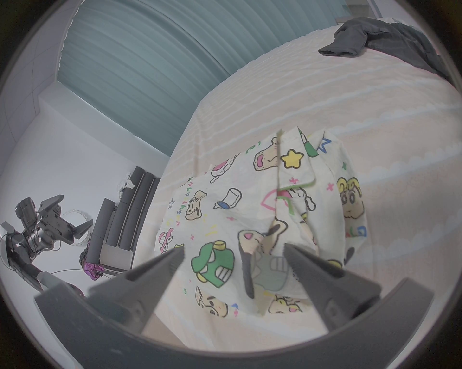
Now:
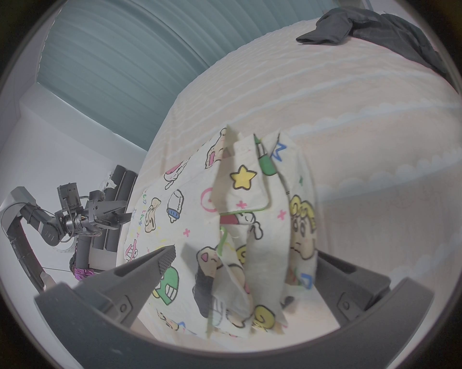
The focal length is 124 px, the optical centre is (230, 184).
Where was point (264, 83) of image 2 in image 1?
[295, 91]
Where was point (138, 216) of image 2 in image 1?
[177, 206]
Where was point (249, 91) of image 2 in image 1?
[282, 98]
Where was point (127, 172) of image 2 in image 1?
[145, 174]
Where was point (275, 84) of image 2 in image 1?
[306, 92]
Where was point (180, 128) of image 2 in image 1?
[211, 130]
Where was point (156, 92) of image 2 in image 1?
[178, 98]
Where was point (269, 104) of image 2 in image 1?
[304, 109]
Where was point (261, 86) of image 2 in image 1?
[293, 94]
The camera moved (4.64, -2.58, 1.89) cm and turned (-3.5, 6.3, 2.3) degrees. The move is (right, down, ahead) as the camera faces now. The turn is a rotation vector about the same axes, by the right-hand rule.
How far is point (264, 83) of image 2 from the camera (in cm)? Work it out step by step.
In image 1: (295, 91)
Lens distortion: too large to triangulate
Depth by eye ≈ 20.8 cm
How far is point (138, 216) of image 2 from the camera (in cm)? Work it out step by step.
In image 1: (177, 206)
Lens distortion: too large to triangulate
Depth by eye ≈ 17.7 cm
